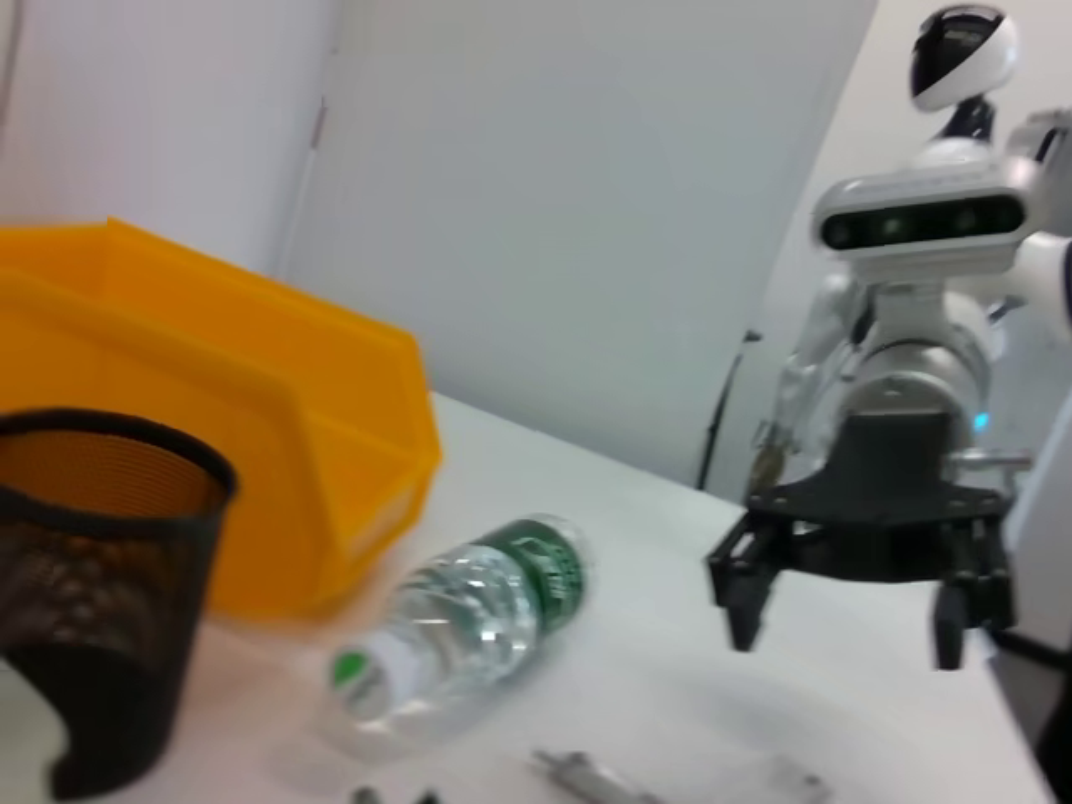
Q1. The bottle near column 478, row 610 width (cm)? No need to be exact.
A1. 6 cm

Q2. How far do you reckon the label near column 553, row 565 is from the bottle near column 478, row 610 (cm)? No need to be exact.
A2. 6 cm

